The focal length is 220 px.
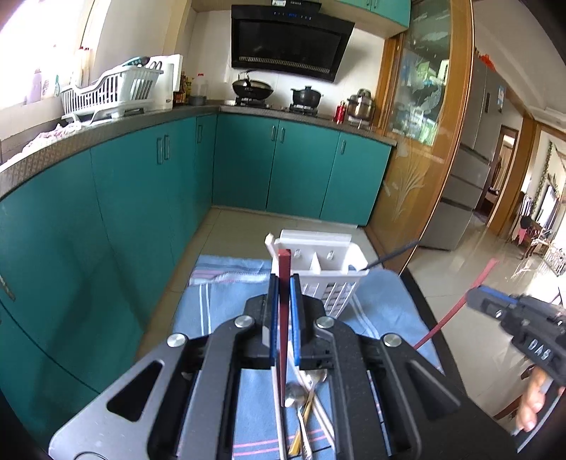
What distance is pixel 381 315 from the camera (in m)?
0.419

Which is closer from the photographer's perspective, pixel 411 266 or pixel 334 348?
pixel 334 348

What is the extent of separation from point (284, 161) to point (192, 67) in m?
1.283

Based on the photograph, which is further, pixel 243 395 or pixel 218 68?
pixel 218 68

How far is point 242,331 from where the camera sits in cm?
7.2

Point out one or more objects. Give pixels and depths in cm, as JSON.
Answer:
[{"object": "dark red chopstick", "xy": [284, 262], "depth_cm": 11.2}, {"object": "white slotted caddy", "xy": [341, 292], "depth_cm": 33.1}]

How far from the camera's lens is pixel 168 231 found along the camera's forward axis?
2.961 ft

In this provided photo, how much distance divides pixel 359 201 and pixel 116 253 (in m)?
1.625

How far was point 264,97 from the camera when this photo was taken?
1.450 meters

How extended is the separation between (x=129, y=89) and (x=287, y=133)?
1.074 m

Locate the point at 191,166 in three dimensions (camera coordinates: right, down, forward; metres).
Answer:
(-0.488, -0.308, 1.058)

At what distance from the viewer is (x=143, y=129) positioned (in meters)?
0.541

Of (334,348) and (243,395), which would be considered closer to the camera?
(334,348)

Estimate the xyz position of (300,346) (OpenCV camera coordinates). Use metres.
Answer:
(0.006, 0.043, 0.068)

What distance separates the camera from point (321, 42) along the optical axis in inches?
48.46

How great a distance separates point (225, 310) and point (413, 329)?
41.2cm

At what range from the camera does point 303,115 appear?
132.4 centimetres

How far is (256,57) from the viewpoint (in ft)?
4.582
